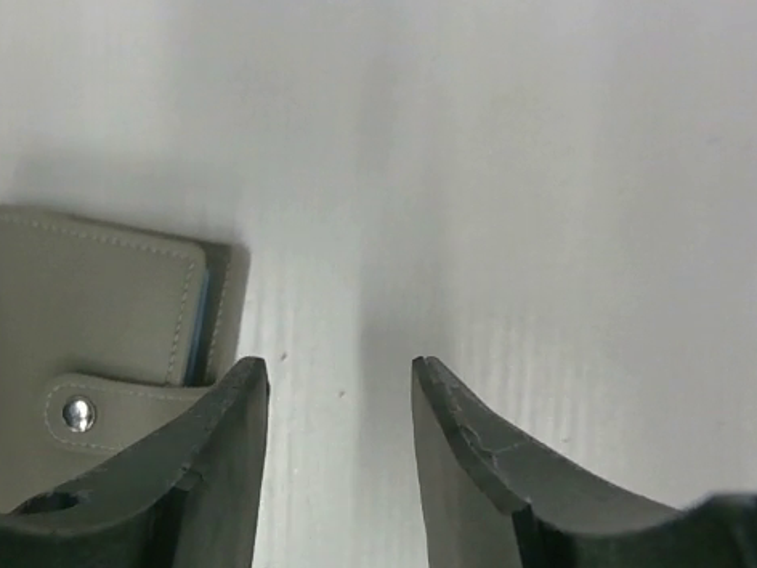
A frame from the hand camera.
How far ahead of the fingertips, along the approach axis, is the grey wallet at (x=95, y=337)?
Roughly 3.9 centimetres.

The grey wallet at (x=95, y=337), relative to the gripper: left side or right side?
My answer: left.

